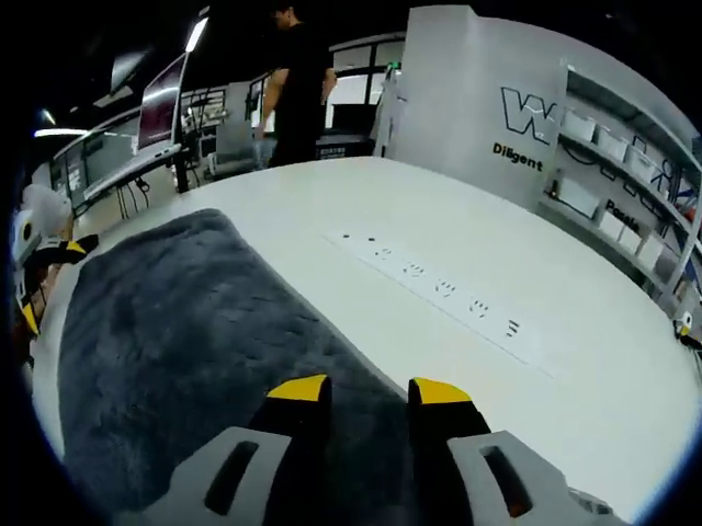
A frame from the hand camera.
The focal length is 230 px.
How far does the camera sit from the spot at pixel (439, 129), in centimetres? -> Approximately 200.1 cm.
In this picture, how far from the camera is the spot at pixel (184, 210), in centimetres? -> Its depth is about 36.1 cm.
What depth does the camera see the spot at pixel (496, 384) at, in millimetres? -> Maybe 146 mm.
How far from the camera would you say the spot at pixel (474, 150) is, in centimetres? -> Looks like 192.3 cm.
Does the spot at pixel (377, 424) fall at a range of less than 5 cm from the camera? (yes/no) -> No.
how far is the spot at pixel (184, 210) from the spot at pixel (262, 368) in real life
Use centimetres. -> Around 41.5 cm.
